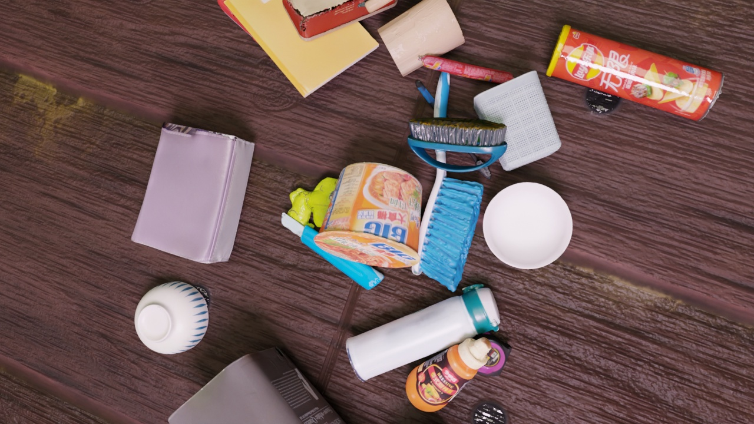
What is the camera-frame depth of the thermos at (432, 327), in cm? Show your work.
Opposite edges: (348, 359), (496, 302)
Actual size across the line of sight ≈ 23.1 cm
Size in pixels = √((496 - 348)² + (359 - 302)²) = 159 px
Focal length ≈ 540 px
Distance = focal length · actual size / size in pixels = 540 · 23.1 / 159 = 78.5 cm
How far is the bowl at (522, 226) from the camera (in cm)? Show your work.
Opposite edges: (482, 225), (572, 225)
Actual size across the line of sight ≈ 12.8 cm
Size in pixels = 572 - 482 = 90 px
Distance = focal length · actual size / size in pixels = 540 · 12.8 / 90 = 76.8 cm
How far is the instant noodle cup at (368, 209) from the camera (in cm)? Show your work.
Opposite edges: (314, 238), (418, 238)
Actual size across the line of sight ≈ 14.8 cm
Size in pixels = 418 - 314 = 104 px
Distance = focal length · actual size / size in pixels = 540 · 14.8 / 104 = 76.8 cm
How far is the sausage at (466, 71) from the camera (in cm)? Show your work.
Opposite edges: (419, 58), (512, 79)
Actual size across the line of sight ≈ 13.9 cm
Size in pixels = √((512 - 419)² + (79 - 58)²) = 95 px
Distance = focal length · actual size / size in pixels = 540 · 13.9 / 95 = 79.0 cm
